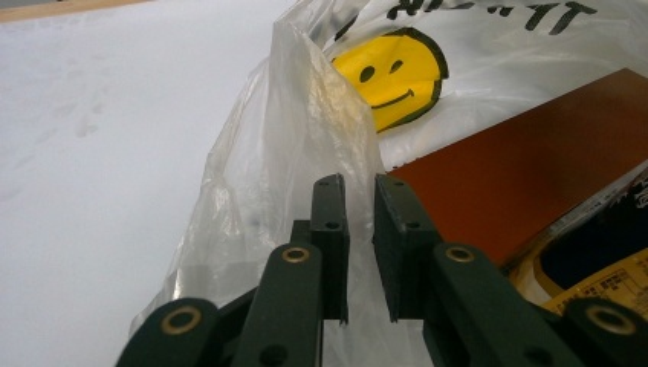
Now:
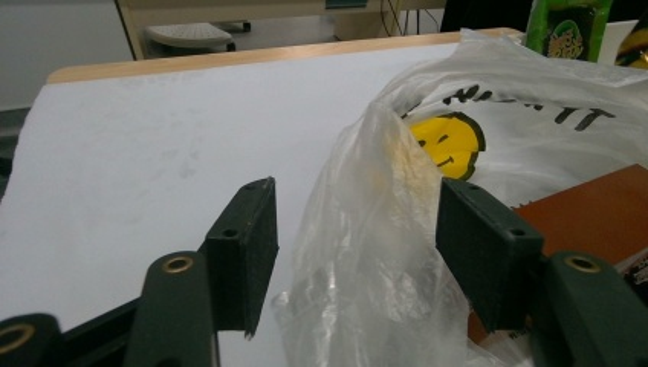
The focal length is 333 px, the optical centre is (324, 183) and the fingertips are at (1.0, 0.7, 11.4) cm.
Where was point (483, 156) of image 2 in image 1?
[448, 85]
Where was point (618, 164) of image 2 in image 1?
[601, 71]
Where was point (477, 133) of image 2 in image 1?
[436, 55]
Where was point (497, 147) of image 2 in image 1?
[462, 71]
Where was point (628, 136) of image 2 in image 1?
[613, 35]
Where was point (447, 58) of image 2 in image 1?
out of view
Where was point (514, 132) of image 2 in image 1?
[479, 49]
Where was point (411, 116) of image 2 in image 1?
[347, 38]
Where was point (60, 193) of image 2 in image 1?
out of view
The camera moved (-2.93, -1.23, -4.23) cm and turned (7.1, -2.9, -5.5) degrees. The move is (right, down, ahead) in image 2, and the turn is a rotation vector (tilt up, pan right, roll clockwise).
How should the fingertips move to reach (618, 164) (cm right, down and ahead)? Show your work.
Same point in image 1: (601, 71)
Lens distortion: small
With the camera's turn undone = (601, 71) rotated by (-7.1, 2.9, 5.5) degrees = (630, 139)
Parallax in y = 139 − 164 = -25 px
Pixels from centre = 139 − 183 = -44 px
Depth = (focal length × move down − pixels from centre × move ahead) ÷ parallax = (333 × (-1.23) − (-44) × (-4.23)) ÷ (-25) = (-409.59 − 186.12) ÷ (-25) = -595.71 ÷ (-25) = 23.8 cm
Right of the camera ≈ 21.3 cm
Down from the camera ≈ -1.4 cm
Offset = (right, down, depth) − fingertips = (21.3, -1.4, 23.8) − (1.0, 0.7, 11.4) = (20.3, -2.1, 12.4) cm
Would closing now pinch that exact spot? no
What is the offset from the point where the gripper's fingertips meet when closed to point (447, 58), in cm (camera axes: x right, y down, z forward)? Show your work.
Same point in image 1: out of view, so can't triangulate
Depth ≈ 20.4 cm
Right of the camera = (x − centre x) × depth ÷ focal length = (447 − 324) × 20.4 ÷ 333 = 7.5 cm
Down from the camera = (y − centre y) × depth ÷ focal length = (58 − 183) × 20.4 ÷ 333 = -7.7 cm
Offset = (right, down, depth) − fingertips = (7.5, -7.7, 20.4) − (1.0, 0.7, 11.4) = (6.5, -8.4, 9.0) cm
Would closing now pinch that exact spot? no
